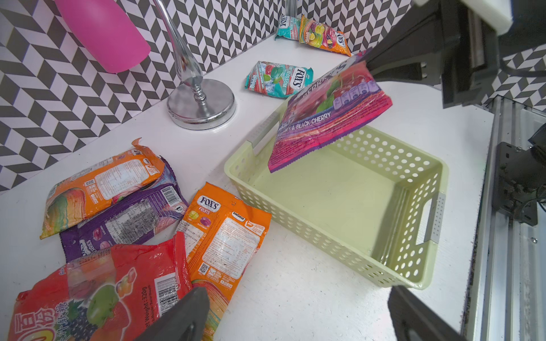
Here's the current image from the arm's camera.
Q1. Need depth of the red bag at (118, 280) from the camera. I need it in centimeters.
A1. About 22.0 cm.

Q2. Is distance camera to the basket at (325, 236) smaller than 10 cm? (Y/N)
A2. N.

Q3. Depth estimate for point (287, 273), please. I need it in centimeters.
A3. About 28.4 cm.

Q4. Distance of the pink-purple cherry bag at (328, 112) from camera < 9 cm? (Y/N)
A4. N.

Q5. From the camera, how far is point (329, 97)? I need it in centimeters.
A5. About 21.2 cm.

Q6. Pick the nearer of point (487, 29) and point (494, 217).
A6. Point (487, 29).

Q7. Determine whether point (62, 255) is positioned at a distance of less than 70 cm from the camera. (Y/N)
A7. Y.

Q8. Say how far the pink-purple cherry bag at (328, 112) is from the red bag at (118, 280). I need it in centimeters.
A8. About 29.8 cm.

